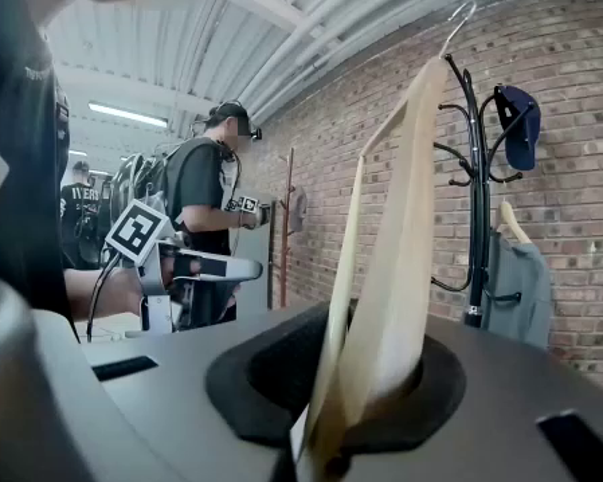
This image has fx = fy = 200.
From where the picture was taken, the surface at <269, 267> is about 207cm away.
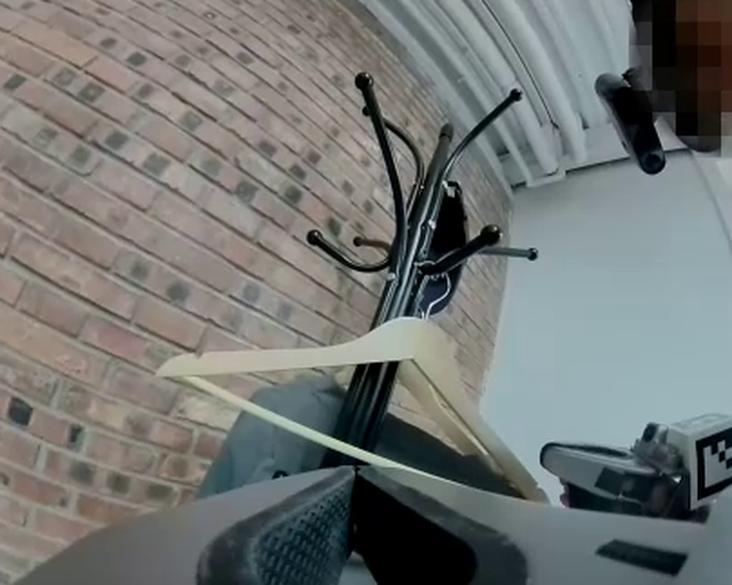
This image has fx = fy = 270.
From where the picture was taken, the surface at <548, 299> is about 115cm away.
